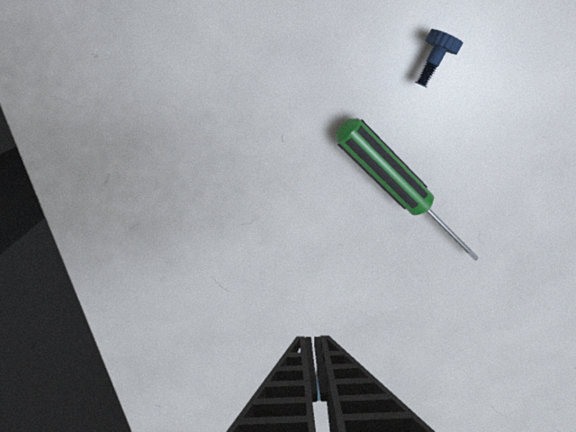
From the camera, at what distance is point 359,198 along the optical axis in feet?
0.87

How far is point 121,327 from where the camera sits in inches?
12.04

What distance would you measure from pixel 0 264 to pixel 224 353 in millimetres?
1248

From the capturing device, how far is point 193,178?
0.838 ft

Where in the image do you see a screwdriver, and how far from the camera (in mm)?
(390, 172), 238 mm

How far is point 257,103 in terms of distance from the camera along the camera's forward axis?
23.7 centimetres

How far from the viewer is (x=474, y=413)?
366mm

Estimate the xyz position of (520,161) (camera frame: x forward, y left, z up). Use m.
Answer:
(0.260, -0.154, 0.036)

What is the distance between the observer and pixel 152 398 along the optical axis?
1.118ft

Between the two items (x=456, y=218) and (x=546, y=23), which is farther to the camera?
(x=456, y=218)

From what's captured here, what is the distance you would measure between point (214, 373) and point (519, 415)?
28.9 centimetres

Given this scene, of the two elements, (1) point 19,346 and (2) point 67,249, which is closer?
(2) point 67,249

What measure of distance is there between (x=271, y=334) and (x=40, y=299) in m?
1.28

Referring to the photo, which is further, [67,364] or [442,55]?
[67,364]

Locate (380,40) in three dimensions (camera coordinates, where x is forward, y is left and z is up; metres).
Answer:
(0.224, -0.053, 0.101)

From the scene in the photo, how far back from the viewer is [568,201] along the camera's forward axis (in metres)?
0.27

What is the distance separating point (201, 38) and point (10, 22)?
0.336 ft

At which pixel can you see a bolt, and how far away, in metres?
[437,52], 0.216 metres

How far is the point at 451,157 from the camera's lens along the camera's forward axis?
0.841ft
